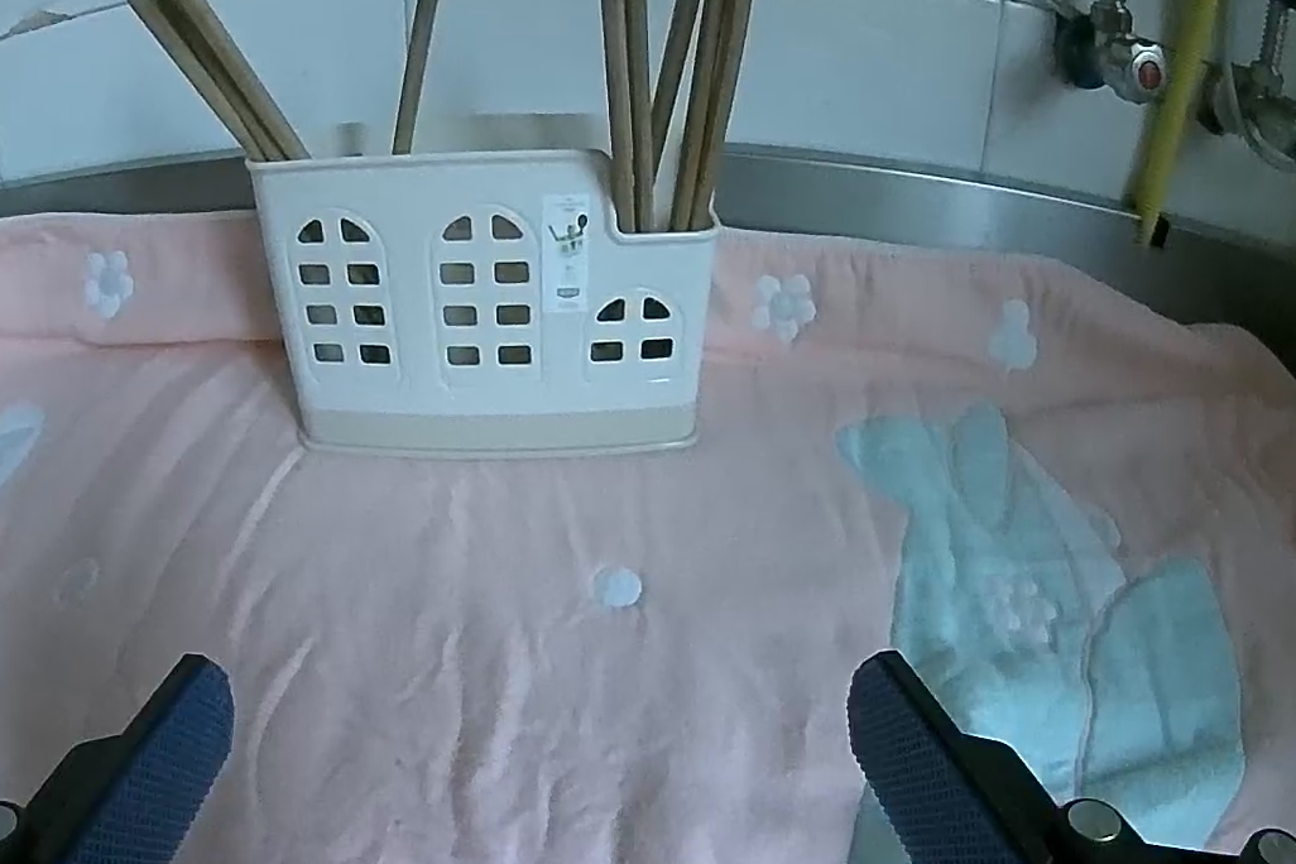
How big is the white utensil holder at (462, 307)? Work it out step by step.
Physical span: about 18.8 cm
Edge pixels: (278, 310), (709, 297)
Span in the image = sqrt((709 - 278)^2 + (310 - 297)^2) = 431 px
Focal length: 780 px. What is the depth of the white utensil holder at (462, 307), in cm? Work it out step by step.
Distance from the camera = focal length * physical span / span in the image = 780 * 18.8 / 431 = 34.0 cm
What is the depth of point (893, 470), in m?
0.348
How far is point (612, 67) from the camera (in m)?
0.230
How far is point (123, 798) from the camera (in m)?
0.073
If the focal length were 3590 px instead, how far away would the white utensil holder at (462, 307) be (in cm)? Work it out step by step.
Distance from the camera = focal length * physical span / span in the image = 3590 * 18.8 / 431 = 156.6 cm
